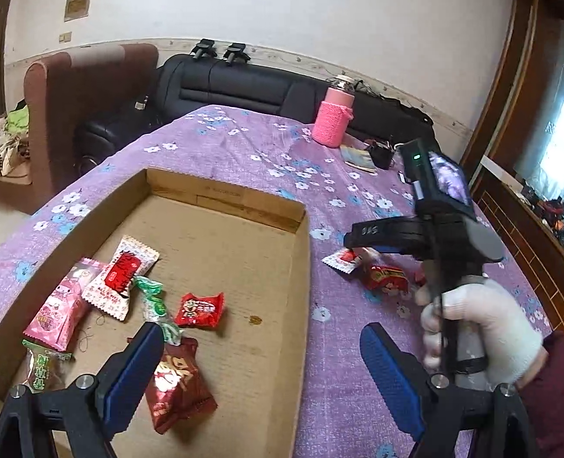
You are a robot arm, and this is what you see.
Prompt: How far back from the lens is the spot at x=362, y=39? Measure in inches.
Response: 53.6 in

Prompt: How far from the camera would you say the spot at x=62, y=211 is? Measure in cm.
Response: 23.4 cm

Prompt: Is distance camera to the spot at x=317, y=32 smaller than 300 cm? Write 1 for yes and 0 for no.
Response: 1

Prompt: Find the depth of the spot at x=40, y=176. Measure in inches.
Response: 36.7 in

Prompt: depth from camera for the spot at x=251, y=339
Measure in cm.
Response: 19.8 cm

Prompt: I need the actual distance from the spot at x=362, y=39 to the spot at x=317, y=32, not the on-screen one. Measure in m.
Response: 0.290 m

